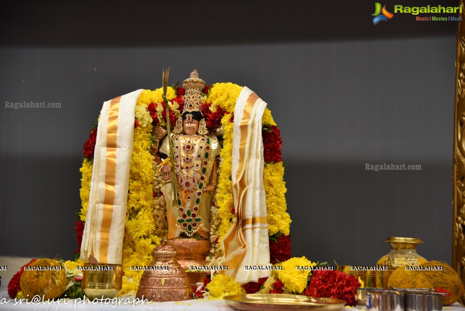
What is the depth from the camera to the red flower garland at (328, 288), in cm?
331.6
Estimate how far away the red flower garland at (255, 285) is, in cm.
369.9
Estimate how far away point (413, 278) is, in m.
3.250
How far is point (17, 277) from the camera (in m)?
3.398
